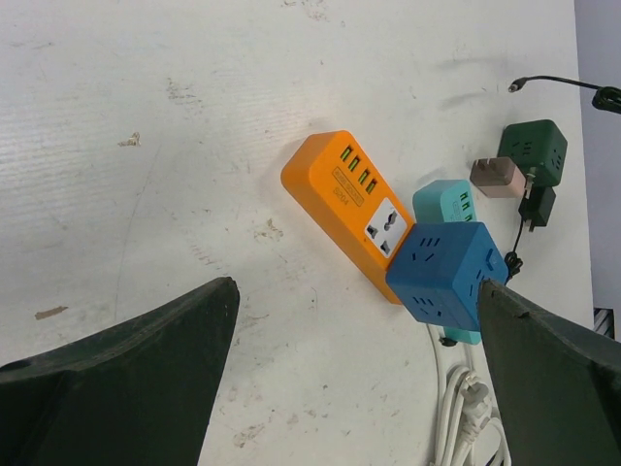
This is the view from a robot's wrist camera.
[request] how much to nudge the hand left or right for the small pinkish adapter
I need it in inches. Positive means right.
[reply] 5.1
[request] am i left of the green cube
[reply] yes
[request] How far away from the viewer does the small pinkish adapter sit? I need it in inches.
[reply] 16.7
